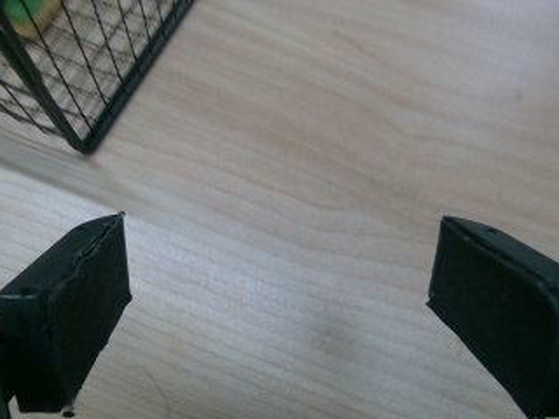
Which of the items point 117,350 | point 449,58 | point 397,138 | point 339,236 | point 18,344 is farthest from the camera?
point 449,58

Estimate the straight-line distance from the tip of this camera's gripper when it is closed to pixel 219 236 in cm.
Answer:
4.3

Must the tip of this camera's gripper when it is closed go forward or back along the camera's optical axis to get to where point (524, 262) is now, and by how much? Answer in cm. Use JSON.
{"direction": "back", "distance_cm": 3.8}

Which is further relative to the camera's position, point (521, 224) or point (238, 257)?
point (521, 224)

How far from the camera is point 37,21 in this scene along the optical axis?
0.569 feet

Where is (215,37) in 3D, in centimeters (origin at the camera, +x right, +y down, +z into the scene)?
(-3.3, -8.7, 19.0)

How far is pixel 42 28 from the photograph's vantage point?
0.581 ft

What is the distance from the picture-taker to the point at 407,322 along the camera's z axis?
14.5 centimetres

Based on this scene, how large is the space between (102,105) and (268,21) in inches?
3.76

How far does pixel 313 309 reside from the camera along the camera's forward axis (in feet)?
0.47

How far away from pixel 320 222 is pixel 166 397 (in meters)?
0.09

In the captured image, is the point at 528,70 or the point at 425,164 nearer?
the point at 425,164

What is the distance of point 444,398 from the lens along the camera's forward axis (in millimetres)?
136

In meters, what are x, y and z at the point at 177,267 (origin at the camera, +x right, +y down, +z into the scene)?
(-0.039, 0.022, 0.142)

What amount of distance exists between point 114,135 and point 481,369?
171 millimetres

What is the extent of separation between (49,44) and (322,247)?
0.533 ft

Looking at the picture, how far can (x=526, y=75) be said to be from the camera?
202 millimetres

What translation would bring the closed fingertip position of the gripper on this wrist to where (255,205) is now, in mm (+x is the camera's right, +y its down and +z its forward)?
(-9, -8, 43)

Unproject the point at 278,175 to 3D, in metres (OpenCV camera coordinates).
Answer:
(-0.001, -0.015, 0.163)

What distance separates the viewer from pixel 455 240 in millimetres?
91

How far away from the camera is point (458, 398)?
137 millimetres

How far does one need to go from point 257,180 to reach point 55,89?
0.10 metres

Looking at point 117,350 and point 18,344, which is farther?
point 117,350

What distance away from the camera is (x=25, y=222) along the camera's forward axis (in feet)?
0.46

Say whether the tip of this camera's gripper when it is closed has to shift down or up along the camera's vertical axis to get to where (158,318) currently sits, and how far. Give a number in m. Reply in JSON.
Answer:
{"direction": "down", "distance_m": 0.033}

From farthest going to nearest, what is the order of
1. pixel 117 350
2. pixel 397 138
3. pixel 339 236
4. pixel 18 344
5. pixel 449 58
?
1. pixel 449 58
2. pixel 397 138
3. pixel 339 236
4. pixel 117 350
5. pixel 18 344

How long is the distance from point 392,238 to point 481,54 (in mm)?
118
